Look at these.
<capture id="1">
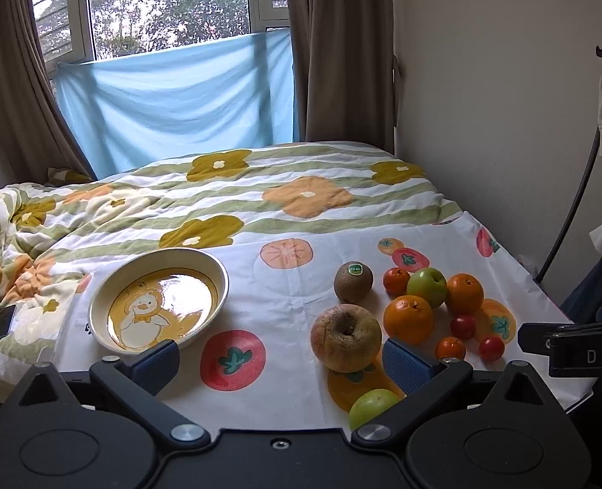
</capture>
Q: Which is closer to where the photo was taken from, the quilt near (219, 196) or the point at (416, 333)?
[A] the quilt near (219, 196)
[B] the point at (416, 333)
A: [B]
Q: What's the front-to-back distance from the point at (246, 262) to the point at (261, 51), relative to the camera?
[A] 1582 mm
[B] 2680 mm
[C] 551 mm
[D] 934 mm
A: [D]
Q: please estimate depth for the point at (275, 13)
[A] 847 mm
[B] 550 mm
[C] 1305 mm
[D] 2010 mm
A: [C]
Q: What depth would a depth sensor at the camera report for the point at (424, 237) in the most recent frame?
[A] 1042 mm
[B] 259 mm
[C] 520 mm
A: [C]
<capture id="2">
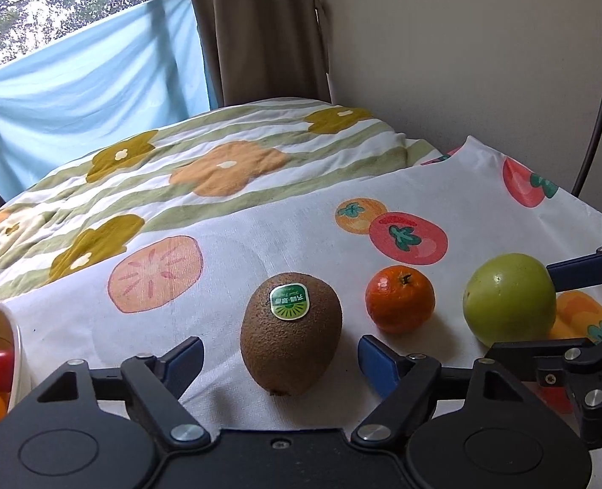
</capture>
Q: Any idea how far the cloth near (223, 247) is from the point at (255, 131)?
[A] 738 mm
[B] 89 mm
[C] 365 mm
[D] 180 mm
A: [A]
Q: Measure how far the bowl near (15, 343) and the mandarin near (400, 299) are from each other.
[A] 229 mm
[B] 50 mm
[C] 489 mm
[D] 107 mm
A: [A]
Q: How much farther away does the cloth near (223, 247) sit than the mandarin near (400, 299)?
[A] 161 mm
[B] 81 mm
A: [B]
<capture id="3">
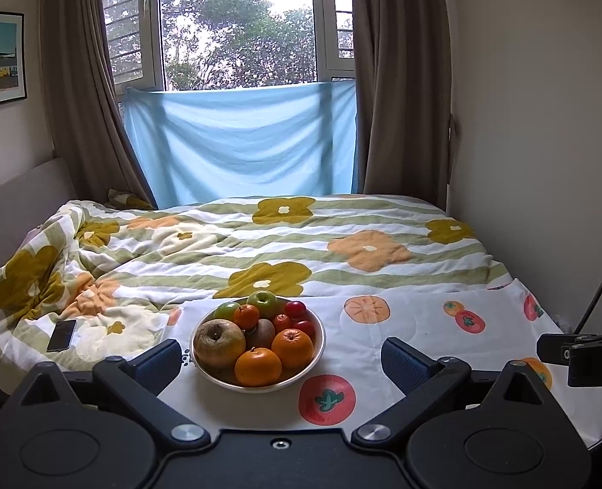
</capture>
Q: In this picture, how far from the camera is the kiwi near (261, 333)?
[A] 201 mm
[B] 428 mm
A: [B]
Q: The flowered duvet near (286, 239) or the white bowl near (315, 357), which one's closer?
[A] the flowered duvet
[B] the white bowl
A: [B]
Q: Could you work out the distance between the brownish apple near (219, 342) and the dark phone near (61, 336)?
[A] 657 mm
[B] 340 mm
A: [A]
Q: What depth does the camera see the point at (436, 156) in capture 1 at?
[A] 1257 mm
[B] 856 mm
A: [A]
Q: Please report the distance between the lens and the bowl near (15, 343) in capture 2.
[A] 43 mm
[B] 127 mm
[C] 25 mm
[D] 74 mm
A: [B]
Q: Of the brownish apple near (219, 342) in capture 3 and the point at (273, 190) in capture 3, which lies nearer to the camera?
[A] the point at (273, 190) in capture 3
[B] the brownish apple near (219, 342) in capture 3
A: [B]
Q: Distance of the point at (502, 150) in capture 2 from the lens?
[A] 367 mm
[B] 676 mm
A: [B]
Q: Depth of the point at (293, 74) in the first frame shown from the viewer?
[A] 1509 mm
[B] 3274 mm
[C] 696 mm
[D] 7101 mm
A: [A]
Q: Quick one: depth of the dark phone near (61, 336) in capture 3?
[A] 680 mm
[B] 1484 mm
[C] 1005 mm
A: [A]
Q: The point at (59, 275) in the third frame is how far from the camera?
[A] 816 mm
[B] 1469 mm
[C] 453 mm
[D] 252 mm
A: [A]
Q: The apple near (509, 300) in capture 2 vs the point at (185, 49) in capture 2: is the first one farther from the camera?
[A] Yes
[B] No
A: [B]
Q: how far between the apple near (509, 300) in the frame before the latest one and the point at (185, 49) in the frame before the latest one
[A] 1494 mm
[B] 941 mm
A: [A]
